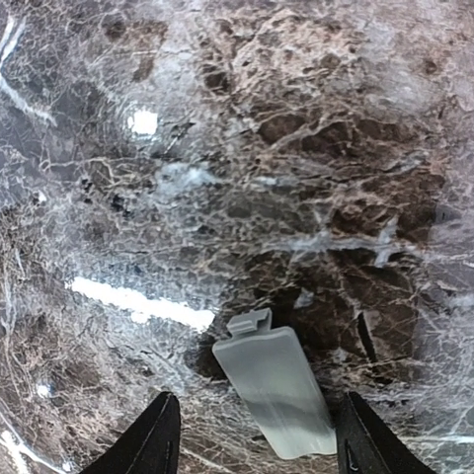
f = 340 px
To bring the fingertips to the small grey cover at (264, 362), the gripper must move 0.0 inches right, 0.7 inches up and 0.1 inches forward.
